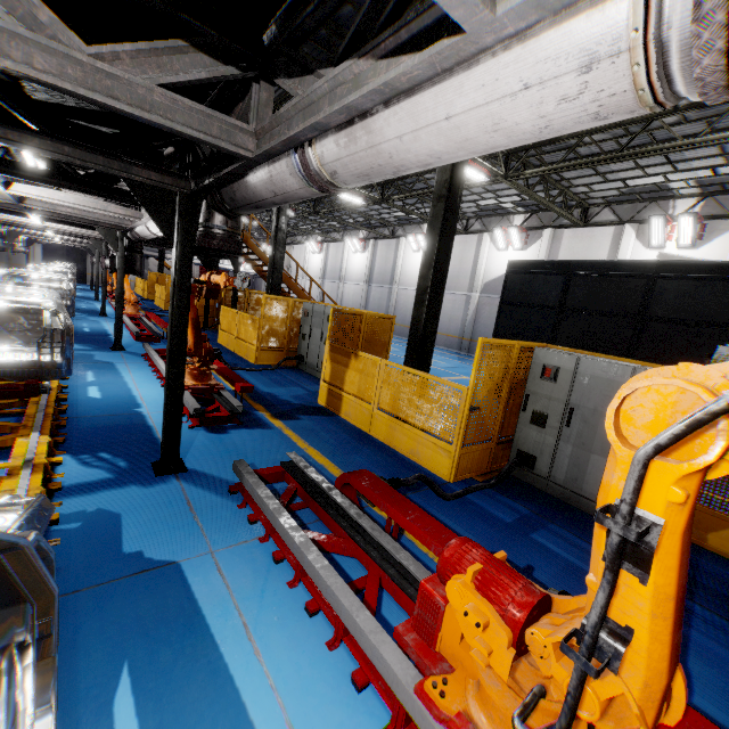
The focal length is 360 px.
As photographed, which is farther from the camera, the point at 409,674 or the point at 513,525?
the point at 513,525

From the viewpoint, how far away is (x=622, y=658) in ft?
4.49

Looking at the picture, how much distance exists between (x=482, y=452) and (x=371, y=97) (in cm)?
541

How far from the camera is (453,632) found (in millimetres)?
2191

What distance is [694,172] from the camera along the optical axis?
13.9 meters

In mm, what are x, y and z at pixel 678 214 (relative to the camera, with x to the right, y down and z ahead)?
(13069, -6238, 15180)

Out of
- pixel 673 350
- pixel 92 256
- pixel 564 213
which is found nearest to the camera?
pixel 673 350

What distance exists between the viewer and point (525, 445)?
19.6 feet

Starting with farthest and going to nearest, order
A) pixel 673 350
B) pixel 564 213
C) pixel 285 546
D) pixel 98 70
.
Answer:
pixel 564 213 → pixel 673 350 → pixel 285 546 → pixel 98 70

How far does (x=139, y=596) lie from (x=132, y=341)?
11699 mm

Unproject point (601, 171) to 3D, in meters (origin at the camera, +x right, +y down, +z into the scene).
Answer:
(9.79, -7.96, 15.03)

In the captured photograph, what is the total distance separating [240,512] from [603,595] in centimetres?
366

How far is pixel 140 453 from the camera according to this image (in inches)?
197

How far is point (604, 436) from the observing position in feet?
16.7

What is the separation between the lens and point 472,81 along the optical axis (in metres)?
1.36

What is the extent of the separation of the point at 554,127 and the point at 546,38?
275 mm

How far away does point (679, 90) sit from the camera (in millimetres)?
1078

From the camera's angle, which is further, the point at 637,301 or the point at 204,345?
the point at 637,301

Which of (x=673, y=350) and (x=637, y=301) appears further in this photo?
(x=637, y=301)

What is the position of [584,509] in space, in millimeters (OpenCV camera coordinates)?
(3205, 2112, 5301)

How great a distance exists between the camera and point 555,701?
5.62 feet

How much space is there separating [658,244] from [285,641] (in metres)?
21.0

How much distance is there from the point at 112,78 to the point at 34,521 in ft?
8.19
